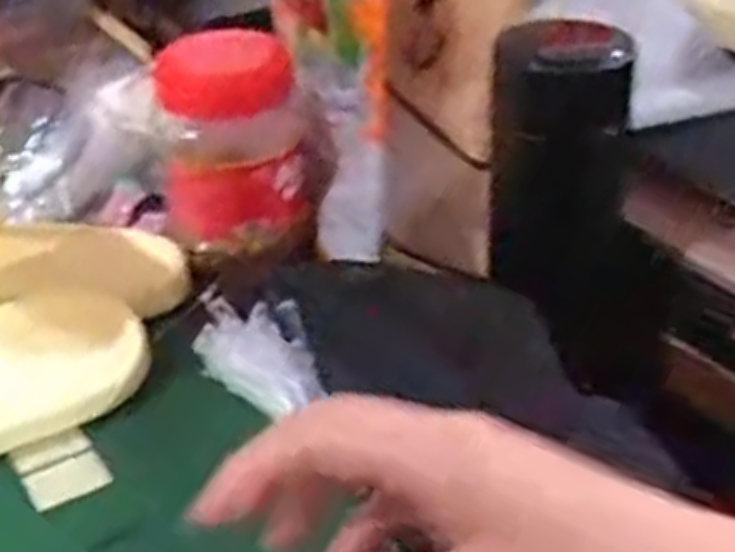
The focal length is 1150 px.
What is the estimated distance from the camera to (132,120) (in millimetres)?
742

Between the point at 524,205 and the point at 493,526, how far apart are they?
0.280m

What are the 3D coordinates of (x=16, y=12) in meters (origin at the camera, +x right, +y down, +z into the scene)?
(-0.349, -0.261, 1.104)

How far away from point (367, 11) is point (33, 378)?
0.849 ft

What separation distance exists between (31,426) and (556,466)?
0.321m

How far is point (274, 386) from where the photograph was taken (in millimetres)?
582

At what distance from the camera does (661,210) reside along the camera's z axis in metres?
0.569

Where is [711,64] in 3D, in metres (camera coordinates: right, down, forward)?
(0.187, -0.115, 0.638)

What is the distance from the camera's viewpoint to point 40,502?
55.8 centimetres

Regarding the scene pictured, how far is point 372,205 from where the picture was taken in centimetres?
63.0

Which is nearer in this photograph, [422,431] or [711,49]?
[422,431]

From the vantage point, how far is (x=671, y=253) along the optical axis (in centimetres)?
55.8

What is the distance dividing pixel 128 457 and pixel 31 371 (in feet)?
0.248

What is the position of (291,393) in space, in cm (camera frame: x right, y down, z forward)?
(-3.8, 5.8, 57.4)

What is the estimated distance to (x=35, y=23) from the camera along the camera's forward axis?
1098 mm

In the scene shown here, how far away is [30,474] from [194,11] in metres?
0.512

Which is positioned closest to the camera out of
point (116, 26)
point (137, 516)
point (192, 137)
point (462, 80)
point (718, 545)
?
point (718, 545)

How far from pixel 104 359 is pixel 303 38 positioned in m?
0.215

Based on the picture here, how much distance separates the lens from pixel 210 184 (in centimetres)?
71.2

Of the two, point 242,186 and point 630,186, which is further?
point 242,186

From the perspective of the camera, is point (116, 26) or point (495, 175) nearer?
point (495, 175)

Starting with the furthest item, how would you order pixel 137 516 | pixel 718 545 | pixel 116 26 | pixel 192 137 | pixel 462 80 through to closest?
pixel 116 26
pixel 192 137
pixel 462 80
pixel 137 516
pixel 718 545

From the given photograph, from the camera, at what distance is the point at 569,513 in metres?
0.342
